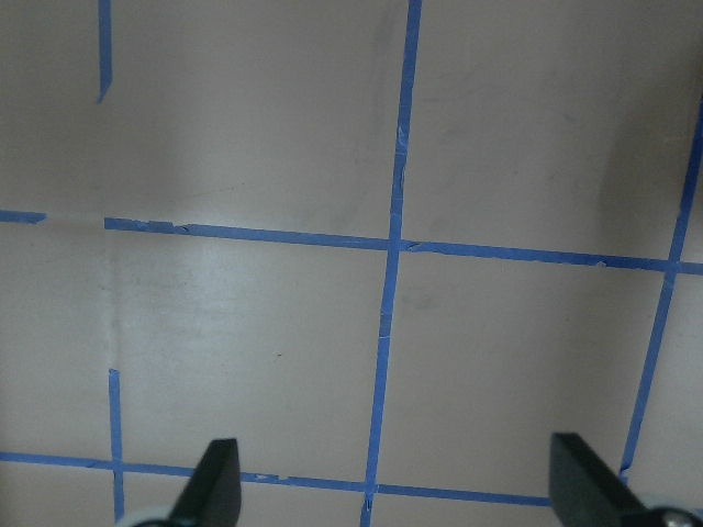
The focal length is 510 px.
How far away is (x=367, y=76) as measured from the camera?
401 mm

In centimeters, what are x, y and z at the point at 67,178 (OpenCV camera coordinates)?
(-24.0, -7.2, 42.8)

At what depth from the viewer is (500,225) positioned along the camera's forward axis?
0.426m

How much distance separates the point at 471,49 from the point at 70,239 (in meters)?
0.368

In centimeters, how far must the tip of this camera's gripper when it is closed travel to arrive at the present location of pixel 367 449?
33.9

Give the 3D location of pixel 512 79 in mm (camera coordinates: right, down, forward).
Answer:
(124, -144, 399)

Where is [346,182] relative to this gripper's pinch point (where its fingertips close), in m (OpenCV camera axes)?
(-0.018, -0.124, 0.261)

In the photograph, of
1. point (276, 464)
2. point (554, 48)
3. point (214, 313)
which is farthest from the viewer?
point (276, 464)

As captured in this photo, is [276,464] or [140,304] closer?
[140,304]

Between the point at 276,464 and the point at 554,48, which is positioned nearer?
the point at 554,48

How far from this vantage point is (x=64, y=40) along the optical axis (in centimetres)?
40.3

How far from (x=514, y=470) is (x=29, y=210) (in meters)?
0.493

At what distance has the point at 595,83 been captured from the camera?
39.8 centimetres

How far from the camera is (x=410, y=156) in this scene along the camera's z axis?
41.5 cm

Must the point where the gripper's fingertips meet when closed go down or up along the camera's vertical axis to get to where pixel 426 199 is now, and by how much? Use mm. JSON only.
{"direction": "up", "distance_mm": 111}

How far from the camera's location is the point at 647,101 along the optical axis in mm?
399

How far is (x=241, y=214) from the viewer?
1.411 feet

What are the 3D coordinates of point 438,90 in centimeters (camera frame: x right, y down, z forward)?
(6.7, -13.6, 40.2)

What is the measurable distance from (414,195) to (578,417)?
9.96 inches

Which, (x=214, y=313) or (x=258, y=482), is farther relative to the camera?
(x=258, y=482)

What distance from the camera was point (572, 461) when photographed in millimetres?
129

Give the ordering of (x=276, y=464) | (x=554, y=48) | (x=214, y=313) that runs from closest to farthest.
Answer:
(x=554, y=48) → (x=214, y=313) → (x=276, y=464)

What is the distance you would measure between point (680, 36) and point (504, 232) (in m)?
0.197

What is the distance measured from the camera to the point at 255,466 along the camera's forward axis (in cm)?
48.6

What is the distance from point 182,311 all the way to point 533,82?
1.143ft

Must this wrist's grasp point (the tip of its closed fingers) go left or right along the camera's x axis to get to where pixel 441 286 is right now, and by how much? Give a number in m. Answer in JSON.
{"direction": "right", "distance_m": 0.063}

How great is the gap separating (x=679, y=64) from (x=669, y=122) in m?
0.044
